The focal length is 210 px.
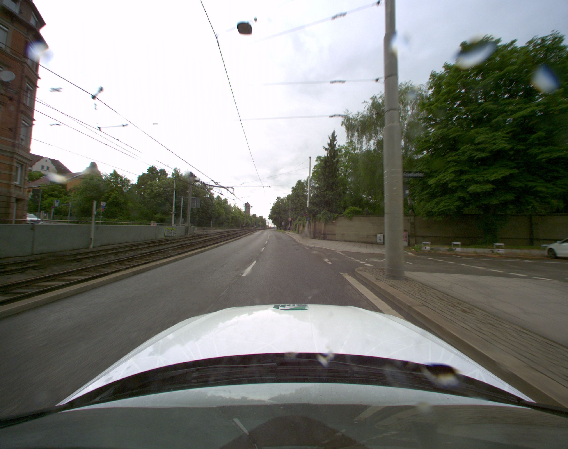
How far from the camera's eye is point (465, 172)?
48.4 feet

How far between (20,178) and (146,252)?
17.0 metres

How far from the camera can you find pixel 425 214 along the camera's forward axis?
17.7m

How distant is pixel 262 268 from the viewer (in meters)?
7.72

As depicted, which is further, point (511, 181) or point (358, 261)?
point (511, 181)

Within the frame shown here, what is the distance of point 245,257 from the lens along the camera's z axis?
33.7 ft

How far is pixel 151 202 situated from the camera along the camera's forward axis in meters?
43.8

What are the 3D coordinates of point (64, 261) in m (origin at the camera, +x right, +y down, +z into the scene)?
(-9.13, 1.54, 8.70)

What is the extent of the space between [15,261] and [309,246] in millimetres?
14968

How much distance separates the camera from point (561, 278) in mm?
5790

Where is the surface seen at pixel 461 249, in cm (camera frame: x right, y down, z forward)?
(1302, 195, 1593)

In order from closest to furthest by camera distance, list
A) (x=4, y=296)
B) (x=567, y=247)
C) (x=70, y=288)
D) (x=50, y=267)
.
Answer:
(x=70, y=288) < (x=4, y=296) < (x=50, y=267) < (x=567, y=247)

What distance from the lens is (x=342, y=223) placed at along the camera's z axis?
23074 millimetres

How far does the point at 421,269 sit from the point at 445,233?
15.8 m

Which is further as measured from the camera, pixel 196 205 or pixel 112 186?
pixel 196 205

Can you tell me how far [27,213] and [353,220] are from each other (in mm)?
30242

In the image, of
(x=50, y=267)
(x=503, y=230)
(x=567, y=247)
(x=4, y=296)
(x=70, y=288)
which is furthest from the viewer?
(x=503, y=230)

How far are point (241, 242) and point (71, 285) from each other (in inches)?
533

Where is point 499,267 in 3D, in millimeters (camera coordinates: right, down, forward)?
(7981, 1657, 8010)

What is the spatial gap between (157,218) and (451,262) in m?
54.9

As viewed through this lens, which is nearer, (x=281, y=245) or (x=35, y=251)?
(x=35, y=251)

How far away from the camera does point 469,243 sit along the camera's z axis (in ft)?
62.1

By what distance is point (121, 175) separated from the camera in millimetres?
42815
